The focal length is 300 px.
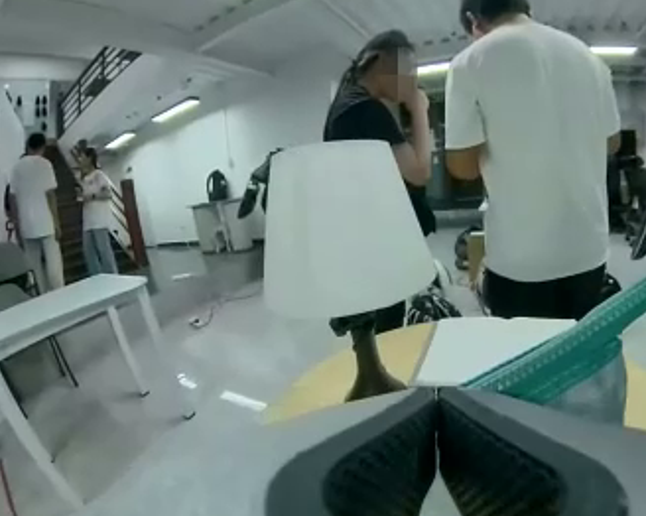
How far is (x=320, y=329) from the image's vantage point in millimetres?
2423

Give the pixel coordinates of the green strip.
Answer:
[583,335]

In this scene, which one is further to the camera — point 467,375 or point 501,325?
point 501,325

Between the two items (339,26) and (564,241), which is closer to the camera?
(564,241)

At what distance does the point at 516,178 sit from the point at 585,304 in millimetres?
437

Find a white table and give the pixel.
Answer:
[50,316]

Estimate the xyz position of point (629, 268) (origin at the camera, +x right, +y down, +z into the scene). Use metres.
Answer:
(3.129, 0.167, 2.009)

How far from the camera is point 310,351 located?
6.990 ft

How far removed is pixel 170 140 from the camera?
545.8 cm

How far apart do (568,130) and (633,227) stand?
14.155 feet

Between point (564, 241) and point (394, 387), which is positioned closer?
point (394, 387)

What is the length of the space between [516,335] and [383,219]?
0.39 meters

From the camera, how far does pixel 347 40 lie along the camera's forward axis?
3389mm

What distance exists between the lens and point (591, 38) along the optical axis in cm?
218.0

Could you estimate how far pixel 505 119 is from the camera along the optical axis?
583 mm

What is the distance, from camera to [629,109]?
9.516 ft

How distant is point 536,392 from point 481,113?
755 millimetres

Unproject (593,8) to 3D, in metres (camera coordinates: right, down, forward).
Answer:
(2.740, -2.912, 1.731)

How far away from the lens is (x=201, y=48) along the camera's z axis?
3.04 metres
